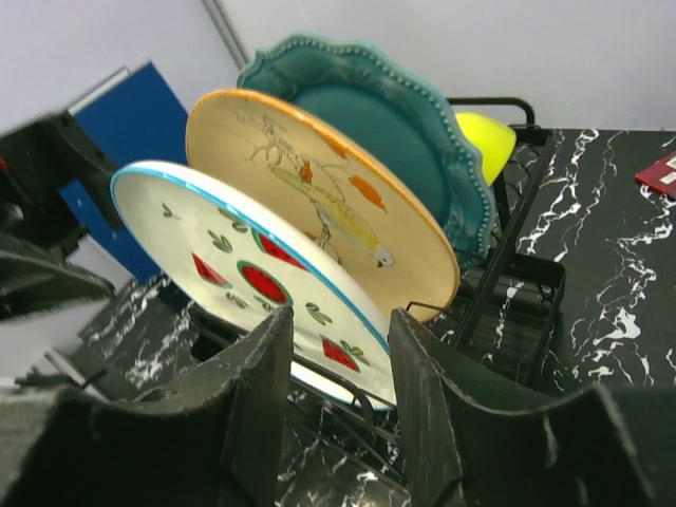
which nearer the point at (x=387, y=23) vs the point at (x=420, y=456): the point at (x=420, y=456)
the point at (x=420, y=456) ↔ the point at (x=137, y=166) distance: 17.0 cm
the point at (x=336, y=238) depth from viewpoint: 29.4 cm
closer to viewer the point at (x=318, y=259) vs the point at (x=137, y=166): the point at (x=318, y=259)
